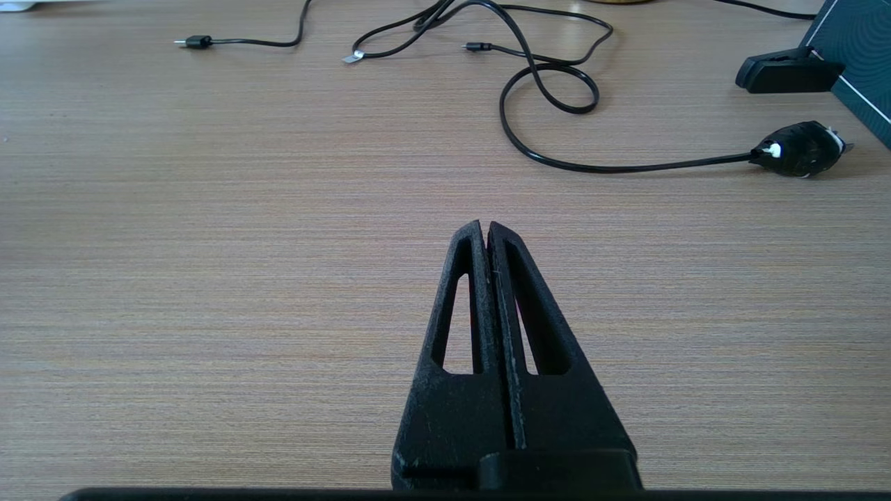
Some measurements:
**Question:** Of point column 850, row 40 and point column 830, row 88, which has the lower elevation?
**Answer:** It's point column 830, row 88.

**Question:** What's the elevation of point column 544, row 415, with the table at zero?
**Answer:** Its height is 10.6 cm.

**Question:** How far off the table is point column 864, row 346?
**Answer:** It's 0.0 cm up.

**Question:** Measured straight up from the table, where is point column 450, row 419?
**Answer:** Its height is 10.8 cm.

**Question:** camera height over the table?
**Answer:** The camera is at 18.0 cm.

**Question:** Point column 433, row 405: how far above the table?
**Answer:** Its height is 10.7 cm.

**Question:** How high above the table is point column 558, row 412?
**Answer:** It's 10.6 cm up.

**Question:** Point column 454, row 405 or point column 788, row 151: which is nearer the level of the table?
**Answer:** Point column 788, row 151 is lower.

